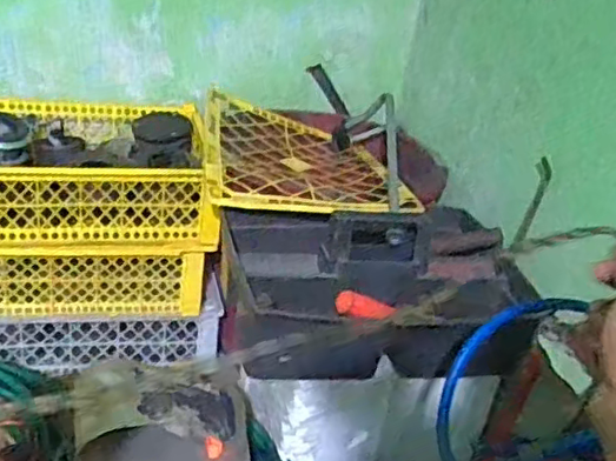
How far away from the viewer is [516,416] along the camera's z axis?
0.736m

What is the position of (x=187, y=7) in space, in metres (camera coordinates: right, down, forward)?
(-0.205, -0.379, 1.231)

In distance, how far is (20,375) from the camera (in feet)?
3.735

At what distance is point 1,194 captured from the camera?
99.9cm

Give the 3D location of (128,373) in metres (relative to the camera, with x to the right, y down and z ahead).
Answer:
(-0.226, 0.181, 0.903)

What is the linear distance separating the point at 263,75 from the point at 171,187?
13.03 inches

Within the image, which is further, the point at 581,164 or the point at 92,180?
the point at 92,180

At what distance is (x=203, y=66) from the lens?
1279 millimetres

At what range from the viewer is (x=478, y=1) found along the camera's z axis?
45.46 inches

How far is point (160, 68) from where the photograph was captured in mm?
1270

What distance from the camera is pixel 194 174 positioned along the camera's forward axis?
1.078 m

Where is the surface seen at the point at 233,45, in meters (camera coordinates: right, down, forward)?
(-0.130, -0.322, 1.262)

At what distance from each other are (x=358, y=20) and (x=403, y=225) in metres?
0.496

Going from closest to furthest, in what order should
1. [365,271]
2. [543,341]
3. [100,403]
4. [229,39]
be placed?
[543,341], [100,403], [365,271], [229,39]

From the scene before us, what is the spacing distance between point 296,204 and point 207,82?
1.392ft

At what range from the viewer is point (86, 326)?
1.163m

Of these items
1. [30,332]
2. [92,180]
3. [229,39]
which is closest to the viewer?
[92,180]

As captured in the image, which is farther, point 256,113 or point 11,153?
point 256,113

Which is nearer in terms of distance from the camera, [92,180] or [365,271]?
[365,271]

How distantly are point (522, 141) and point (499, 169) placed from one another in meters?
0.061

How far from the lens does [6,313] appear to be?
1.107m

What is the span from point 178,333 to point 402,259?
1.465 feet

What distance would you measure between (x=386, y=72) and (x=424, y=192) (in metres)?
0.241
